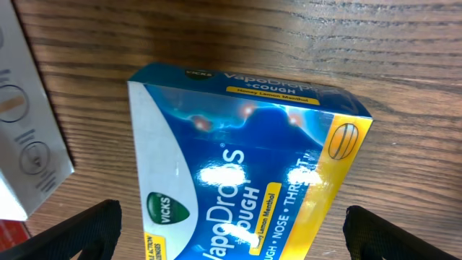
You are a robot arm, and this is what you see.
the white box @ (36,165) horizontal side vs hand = left
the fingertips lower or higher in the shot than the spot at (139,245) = higher
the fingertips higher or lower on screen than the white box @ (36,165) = lower
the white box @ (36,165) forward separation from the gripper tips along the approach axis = 1.6 cm
